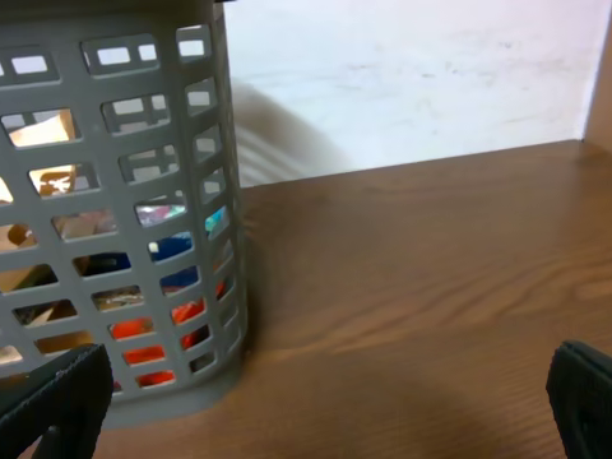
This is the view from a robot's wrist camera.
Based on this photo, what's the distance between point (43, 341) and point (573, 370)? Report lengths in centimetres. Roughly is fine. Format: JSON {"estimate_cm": 25}
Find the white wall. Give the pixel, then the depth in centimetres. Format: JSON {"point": [412, 77], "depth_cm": 58}
